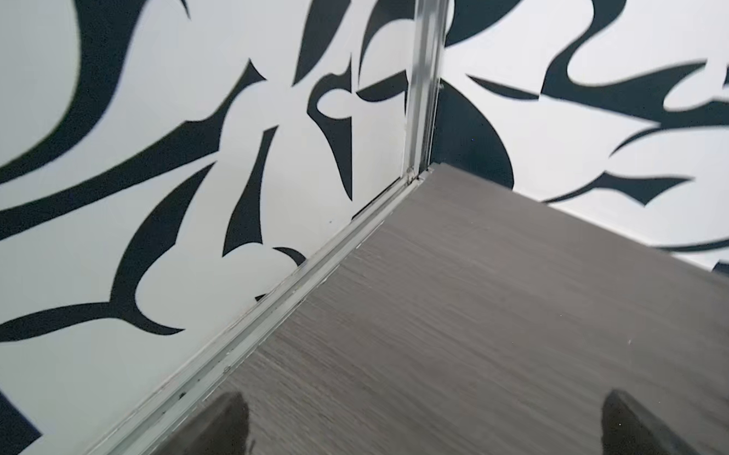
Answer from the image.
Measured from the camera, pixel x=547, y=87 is 42.4 centimeters away.
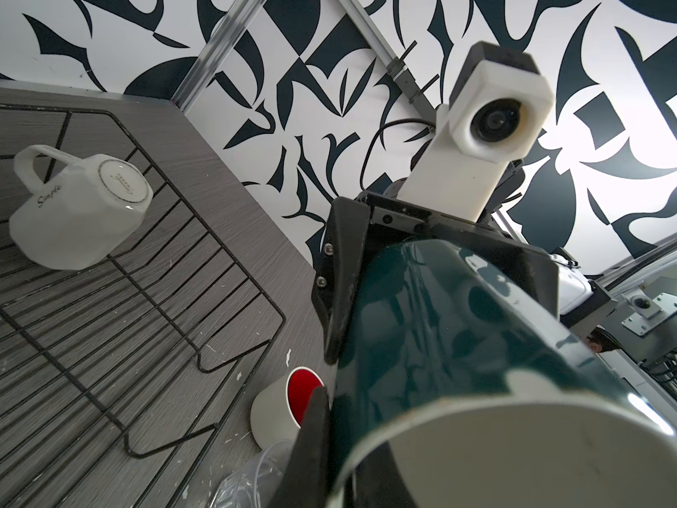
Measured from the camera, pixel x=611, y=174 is 62.6 centimeters away.
